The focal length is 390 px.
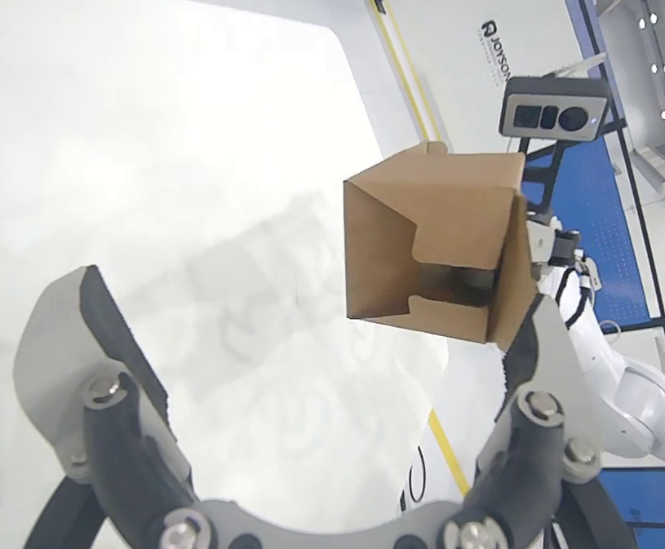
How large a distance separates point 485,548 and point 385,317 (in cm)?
16.4

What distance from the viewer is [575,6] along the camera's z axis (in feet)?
7.184

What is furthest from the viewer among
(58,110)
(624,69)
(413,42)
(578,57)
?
(624,69)

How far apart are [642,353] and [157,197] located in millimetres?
3560

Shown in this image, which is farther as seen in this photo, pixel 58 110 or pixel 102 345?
pixel 58 110

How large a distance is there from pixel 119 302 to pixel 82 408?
19.3 cm

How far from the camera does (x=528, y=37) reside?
234.9cm

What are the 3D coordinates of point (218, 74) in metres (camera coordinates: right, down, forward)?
(-0.108, -0.189, 0.368)

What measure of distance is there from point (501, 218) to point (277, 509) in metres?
0.292

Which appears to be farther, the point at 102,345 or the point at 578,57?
the point at 578,57

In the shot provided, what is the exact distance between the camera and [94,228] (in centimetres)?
24.3

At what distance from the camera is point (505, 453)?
0.247 feet

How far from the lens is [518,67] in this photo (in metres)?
2.445

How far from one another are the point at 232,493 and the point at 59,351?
0.840ft

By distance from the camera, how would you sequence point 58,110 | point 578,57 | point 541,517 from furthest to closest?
1. point 578,57
2. point 58,110
3. point 541,517

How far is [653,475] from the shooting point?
9.942 feet

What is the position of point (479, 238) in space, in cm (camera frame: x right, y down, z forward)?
(6.7, -1.6, 17.7)

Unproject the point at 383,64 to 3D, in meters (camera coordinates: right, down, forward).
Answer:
(0.335, -1.393, 2.570)

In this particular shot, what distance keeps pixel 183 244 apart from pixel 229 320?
2.78 inches

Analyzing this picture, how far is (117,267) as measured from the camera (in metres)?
0.250

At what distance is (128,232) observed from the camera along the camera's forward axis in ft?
0.860

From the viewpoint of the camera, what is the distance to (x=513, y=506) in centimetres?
6.2

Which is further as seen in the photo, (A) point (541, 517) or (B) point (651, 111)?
(B) point (651, 111)
